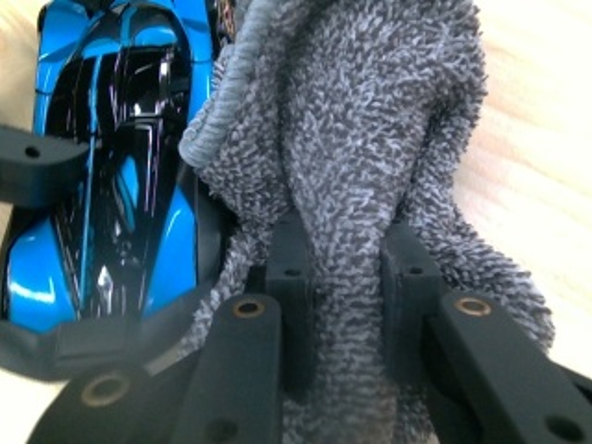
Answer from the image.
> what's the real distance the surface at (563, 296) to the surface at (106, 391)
11.5 centimeters
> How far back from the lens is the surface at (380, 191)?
7.5 centimeters
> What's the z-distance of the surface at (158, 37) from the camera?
13.0 centimeters
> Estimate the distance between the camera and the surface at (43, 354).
9.3 centimeters
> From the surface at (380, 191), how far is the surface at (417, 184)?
1.5 centimeters
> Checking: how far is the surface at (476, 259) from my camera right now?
7.8 centimeters
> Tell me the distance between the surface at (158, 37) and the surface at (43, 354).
9.8 centimeters
